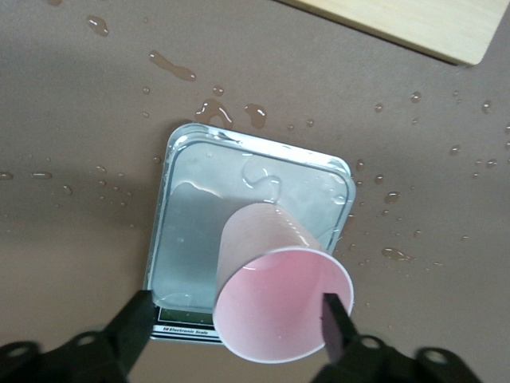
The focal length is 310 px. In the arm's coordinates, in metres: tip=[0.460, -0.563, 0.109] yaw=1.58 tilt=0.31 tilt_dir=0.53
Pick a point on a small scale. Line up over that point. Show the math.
Small scale: at (198, 231)
Where the gripper would land: (224, 220)
Offset right in the picture: about -0.021 m
Offset up in the picture: about 0.010 m (measured parallel to the ground, though from here the point appears below the landing spot)
Picture right, in the arm's axes = (cos(yaw), sin(yaw)) = (cos(1.58), sin(1.58)) = (-0.009, 1.000)
Picture up, in the arm's axes = (-sin(yaw), cos(yaw)) = (-1.000, -0.009)
Move = offset right * picture right + offset up * picture up = -0.021 * (-0.009, 1.000) + 0.010 * (-1.000, -0.009) = (-0.010, -0.021) m
Goal = tip + move = (0.460, -0.563) + (-0.010, -0.021) = (0.450, -0.584) m
Distance to move = sqrt((-0.010)^2 + (-0.021)^2) = 0.023 m
Lined up before moving (within 0.02 m)? 0.023 >= 0.02, so no
